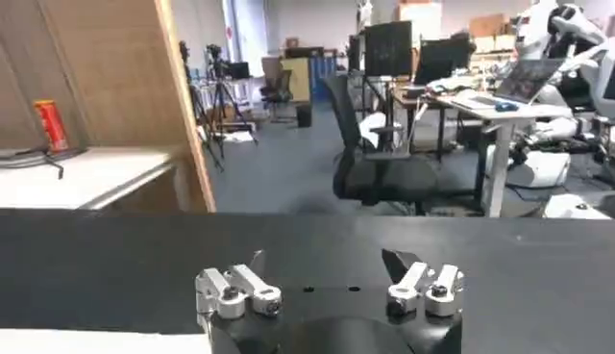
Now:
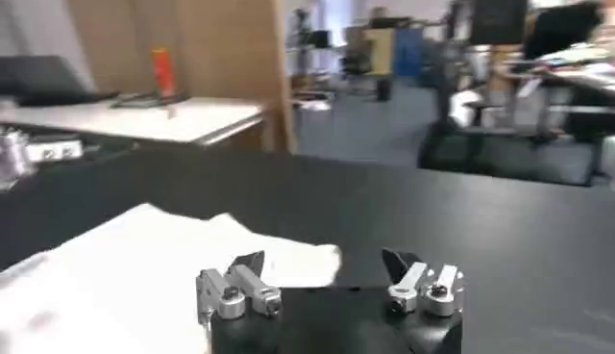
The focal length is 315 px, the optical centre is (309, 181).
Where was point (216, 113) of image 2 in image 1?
[119, 165]
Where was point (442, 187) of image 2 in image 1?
[341, 227]
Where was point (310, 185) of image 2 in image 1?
[213, 245]
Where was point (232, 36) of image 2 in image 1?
[129, 81]
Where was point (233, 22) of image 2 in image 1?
[129, 67]
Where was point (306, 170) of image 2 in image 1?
[209, 228]
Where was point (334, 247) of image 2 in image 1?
hidden
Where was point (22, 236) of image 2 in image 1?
out of view
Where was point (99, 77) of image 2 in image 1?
out of view
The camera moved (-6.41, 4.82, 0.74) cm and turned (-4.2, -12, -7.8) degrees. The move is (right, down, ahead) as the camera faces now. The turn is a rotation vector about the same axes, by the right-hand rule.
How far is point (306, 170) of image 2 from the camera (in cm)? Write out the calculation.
Match in image 1: (209, 228)
Lens distortion: small
With the camera's turn undone = (209, 228) rotated by (4.2, 12, 7.8) degrees = (275, 194)
Shift in x = 275 - 306 = -31 px
Pixels from centre = 275 - 309 = -34 px
Depth = (focal length × move right - pixels from centre × move ahead) / shift = (315 × (-6.41) - (-34) × 0.74) / (-31) = (-2019.15 - (-25.16)) / (-31) = -1993.99 / (-31) = 64.3 cm
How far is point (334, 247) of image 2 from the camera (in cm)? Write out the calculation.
Match in image 1: hidden, so can't triangulate
Depth ≈ 39.3 cm
